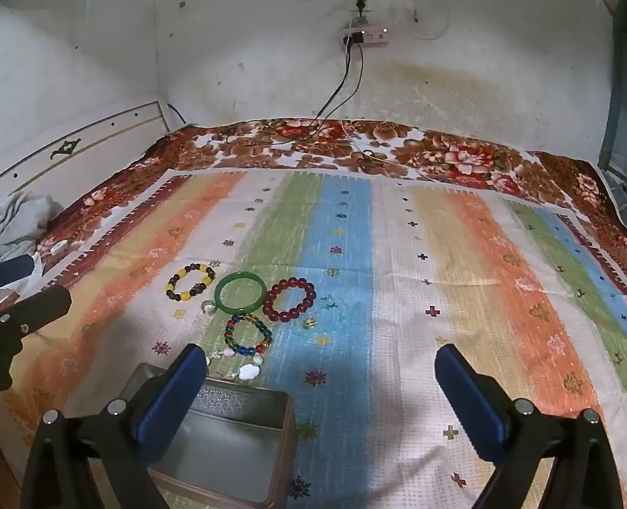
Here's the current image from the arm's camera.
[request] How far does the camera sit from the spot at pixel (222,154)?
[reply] approximately 0.912 meters
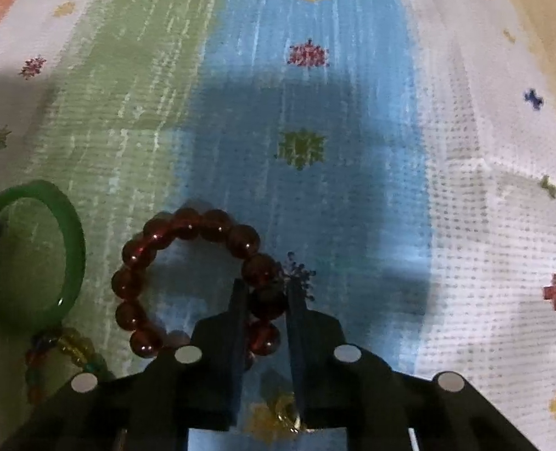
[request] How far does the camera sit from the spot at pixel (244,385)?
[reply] approximately 0.124 meters
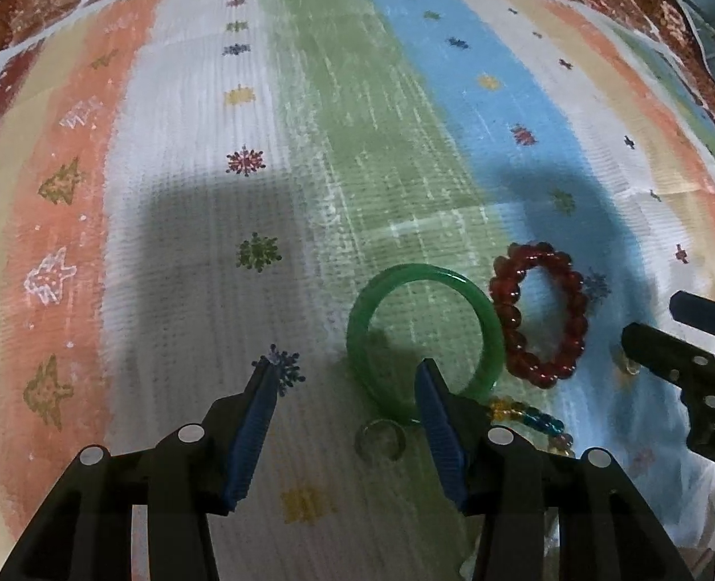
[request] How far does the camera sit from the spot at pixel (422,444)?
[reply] approximately 0.143 meters
